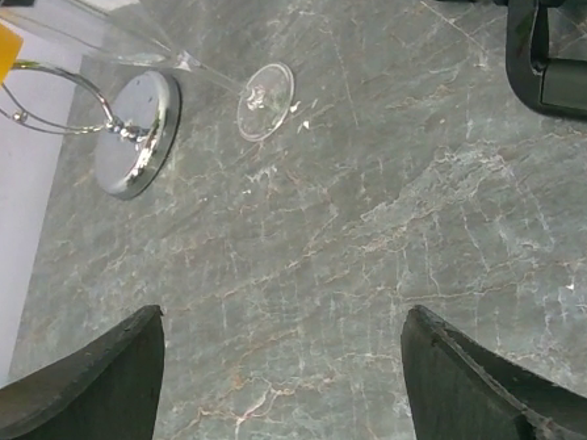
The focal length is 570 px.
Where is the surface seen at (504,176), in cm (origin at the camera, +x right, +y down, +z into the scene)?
(11.2, -2.3, 30.4)

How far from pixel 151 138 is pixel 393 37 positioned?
0.285 metres

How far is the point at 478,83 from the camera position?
335 millimetres

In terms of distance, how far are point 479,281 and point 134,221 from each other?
399 mm

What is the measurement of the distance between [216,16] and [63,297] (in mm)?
366

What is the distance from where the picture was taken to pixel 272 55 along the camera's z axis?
1.639 feet

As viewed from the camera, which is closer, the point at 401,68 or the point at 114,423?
the point at 114,423

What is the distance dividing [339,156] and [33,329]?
51.0cm

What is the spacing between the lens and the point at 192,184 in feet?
1.737

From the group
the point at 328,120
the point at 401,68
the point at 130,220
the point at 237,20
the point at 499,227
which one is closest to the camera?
the point at 499,227

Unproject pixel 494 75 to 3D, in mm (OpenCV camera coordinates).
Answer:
(114, -82, 328)

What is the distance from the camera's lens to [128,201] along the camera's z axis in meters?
0.616

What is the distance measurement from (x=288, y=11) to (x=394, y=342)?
1.034ft

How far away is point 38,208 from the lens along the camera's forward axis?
2.748 ft

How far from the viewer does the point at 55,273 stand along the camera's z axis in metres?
0.709

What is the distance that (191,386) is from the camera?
44.2cm

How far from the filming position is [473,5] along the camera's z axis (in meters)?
0.355

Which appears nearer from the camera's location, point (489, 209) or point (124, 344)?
point (124, 344)

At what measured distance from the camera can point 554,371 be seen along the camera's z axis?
0.834 feet

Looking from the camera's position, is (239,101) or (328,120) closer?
(328,120)

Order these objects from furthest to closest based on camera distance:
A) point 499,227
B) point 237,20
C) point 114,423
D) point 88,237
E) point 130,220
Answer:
point 88,237, point 130,220, point 237,20, point 499,227, point 114,423

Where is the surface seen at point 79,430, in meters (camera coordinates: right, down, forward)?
(-0.033, 0.032, 0.085)

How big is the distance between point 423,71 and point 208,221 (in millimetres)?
224
